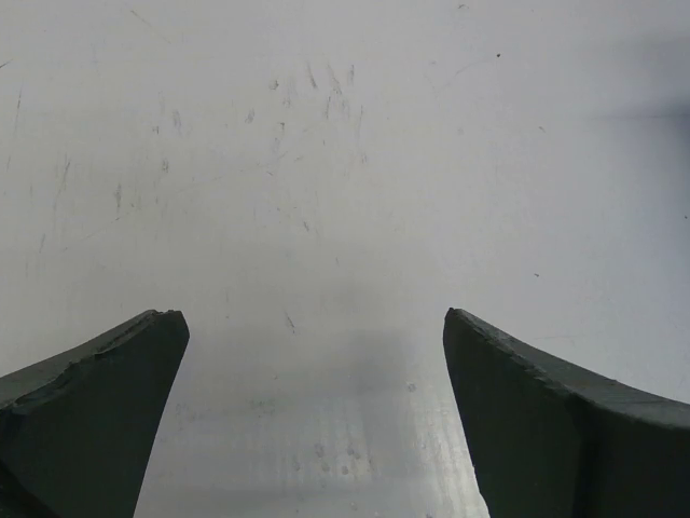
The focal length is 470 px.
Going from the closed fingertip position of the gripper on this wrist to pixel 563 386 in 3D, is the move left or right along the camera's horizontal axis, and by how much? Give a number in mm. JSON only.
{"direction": "right", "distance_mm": 52}

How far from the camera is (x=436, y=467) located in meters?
0.185

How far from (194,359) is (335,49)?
17.6cm

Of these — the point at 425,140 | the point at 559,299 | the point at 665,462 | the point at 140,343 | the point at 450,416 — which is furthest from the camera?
the point at 425,140

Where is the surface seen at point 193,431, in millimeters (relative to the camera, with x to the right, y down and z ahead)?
(-61, 69, 183)

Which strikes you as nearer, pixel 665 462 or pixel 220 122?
pixel 665 462

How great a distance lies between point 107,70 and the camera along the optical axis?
9.40 inches

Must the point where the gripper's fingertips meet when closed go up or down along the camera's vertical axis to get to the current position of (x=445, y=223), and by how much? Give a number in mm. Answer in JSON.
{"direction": "up", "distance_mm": 36}

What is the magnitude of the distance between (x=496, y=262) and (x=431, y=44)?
0.126 metres

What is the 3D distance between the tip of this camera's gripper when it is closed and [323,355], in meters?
0.053

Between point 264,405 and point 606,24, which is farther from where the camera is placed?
point 606,24

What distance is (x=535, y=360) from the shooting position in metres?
0.101

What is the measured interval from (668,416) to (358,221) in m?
0.160

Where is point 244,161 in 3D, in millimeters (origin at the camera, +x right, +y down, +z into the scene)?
(-49, -47, 225)

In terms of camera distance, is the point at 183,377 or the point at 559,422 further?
the point at 183,377

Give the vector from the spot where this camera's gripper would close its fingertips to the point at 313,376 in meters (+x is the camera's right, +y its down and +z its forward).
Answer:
(-0.001, 0.029, 0.045)

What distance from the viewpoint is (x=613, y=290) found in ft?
0.708

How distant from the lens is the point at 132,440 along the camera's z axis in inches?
4.35

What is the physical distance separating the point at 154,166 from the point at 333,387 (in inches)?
5.29

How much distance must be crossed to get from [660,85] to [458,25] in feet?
0.361

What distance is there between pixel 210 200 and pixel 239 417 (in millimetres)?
99

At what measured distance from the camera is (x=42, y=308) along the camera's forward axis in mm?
194

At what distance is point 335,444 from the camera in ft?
0.610

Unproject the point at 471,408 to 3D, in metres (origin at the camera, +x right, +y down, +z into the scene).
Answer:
(0.033, 0.040, 0.127)

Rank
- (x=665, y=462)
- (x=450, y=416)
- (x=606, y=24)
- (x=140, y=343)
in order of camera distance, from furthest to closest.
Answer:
1. (x=606, y=24)
2. (x=450, y=416)
3. (x=140, y=343)
4. (x=665, y=462)

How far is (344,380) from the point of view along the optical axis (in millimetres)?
194

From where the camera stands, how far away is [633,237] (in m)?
0.226
